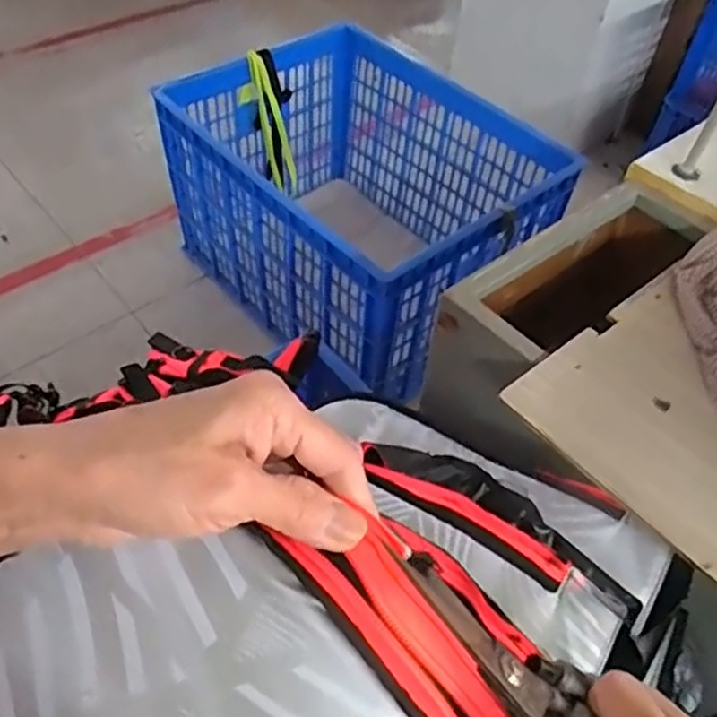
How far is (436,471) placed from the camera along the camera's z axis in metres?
0.725

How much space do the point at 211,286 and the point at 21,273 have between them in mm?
487

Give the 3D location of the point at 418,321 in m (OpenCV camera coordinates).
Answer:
(0.125, -0.078, 1.444)

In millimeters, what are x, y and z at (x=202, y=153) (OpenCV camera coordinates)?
(-359, -470, 1578)

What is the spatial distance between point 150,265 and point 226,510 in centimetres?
177.5

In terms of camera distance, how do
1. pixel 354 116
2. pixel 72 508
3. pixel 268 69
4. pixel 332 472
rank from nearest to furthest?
pixel 72 508, pixel 332 472, pixel 268 69, pixel 354 116

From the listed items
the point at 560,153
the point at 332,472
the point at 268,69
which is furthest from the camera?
the point at 268,69

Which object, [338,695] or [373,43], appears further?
[373,43]

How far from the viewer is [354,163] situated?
2.030 meters

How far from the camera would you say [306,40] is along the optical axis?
1.771m

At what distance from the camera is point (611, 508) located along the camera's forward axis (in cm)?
71.1

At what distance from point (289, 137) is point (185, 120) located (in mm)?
398

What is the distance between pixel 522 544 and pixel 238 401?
422 mm

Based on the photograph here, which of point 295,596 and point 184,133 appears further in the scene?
point 184,133

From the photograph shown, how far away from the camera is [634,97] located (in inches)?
89.14

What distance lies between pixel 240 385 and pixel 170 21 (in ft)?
9.019

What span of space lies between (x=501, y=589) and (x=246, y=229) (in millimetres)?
1246

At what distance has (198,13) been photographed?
2.624 metres

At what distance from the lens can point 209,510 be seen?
0.231 m

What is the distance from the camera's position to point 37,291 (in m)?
1.819

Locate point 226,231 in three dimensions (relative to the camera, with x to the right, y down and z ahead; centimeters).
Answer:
(-33.5, -32.2, 174.4)

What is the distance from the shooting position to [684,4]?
2.062m

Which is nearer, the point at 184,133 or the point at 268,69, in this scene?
the point at 184,133
